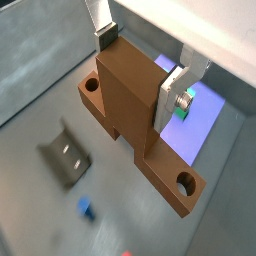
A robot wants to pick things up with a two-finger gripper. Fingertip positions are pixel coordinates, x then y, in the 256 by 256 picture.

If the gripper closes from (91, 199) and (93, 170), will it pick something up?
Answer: No

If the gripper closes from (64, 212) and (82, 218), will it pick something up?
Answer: No

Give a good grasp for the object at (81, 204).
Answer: [[78, 220], [94, 198]]

